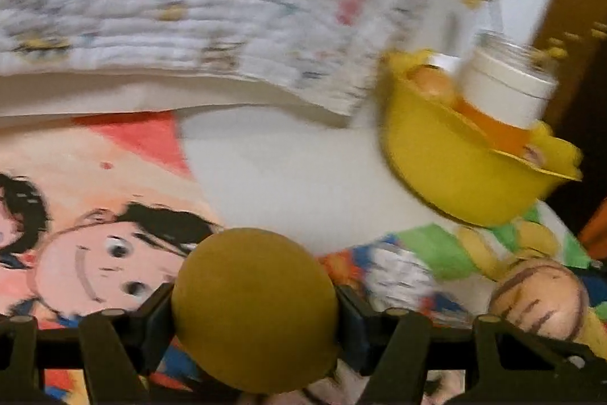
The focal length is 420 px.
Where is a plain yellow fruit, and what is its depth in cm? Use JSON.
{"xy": [255, 306], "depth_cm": 12.2}
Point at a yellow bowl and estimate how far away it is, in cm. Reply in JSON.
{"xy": [436, 149], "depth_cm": 32.1}
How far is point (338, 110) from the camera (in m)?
0.39
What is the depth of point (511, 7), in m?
0.41
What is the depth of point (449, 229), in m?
0.35
